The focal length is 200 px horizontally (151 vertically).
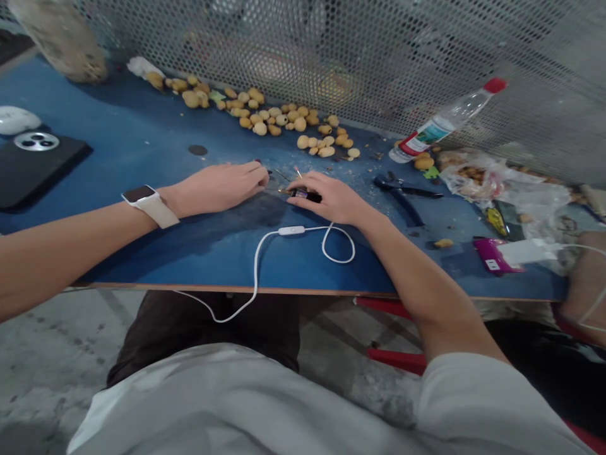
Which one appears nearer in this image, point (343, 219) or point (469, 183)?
point (343, 219)

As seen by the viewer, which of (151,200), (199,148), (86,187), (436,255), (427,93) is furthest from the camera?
(427,93)

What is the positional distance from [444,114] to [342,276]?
1.648 ft

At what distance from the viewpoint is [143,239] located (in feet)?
0.76

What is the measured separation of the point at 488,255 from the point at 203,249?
0.58 metres

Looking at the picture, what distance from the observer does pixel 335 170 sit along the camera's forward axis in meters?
0.46

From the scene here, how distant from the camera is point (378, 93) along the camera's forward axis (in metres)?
0.51

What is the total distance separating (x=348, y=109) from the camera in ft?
1.77

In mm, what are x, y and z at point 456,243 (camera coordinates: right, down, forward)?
(336, 47, 493)

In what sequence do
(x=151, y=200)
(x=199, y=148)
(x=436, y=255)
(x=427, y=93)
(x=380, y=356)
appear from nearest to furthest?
1. (x=151, y=200)
2. (x=199, y=148)
3. (x=436, y=255)
4. (x=427, y=93)
5. (x=380, y=356)

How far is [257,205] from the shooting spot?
12.82 inches

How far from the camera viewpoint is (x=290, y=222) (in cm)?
33.4

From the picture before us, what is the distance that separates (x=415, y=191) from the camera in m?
0.52

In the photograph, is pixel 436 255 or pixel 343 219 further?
pixel 436 255

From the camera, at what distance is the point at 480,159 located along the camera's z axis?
62.8 centimetres

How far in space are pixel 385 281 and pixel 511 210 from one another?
58.5cm

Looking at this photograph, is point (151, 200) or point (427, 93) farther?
point (427, 93)

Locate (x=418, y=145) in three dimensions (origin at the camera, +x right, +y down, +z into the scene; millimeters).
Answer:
(268, -257, 518)

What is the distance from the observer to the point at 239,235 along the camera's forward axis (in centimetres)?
28.9

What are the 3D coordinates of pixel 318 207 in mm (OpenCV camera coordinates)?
(23, -44, 334)

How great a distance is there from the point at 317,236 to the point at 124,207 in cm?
27.1

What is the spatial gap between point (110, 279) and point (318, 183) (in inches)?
12.79

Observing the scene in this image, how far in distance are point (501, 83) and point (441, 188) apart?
27.4cm
